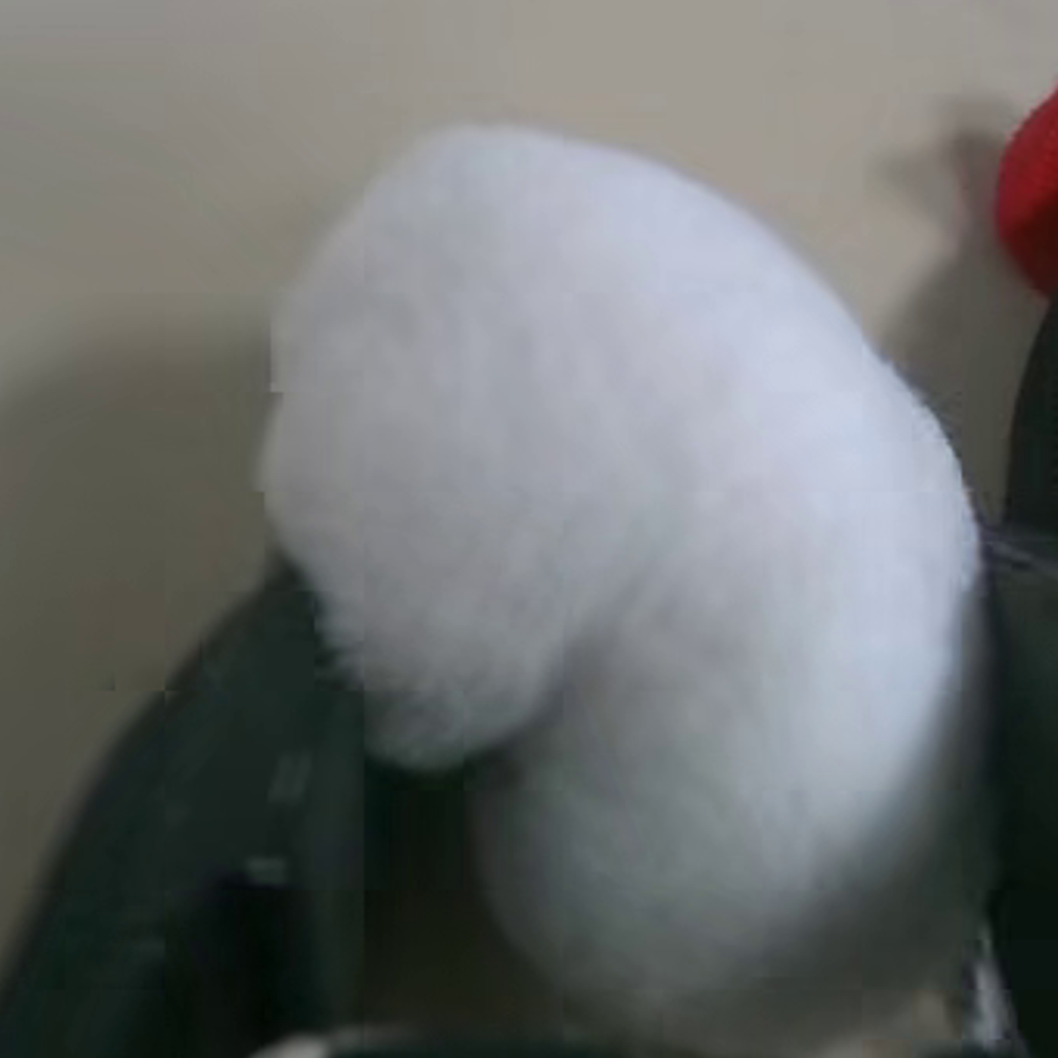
**Teleop here, how wide is the white plush charm so I can set the jaws?
Options: 3.1 inches | 1.8 inches | 9.7 inches | 5.5 inches**
1.8 inches

**How long is the white plush charm, measured along its longest visible side?
Options: 1.8 inches | 3.8 inches | 2.6 inches**
2.6 inches

**Looking at this photo, what's the depth of the white plush charm?
Options: 1.5 inches | 5.7 inches | 2.9 inches**
2.9 inches

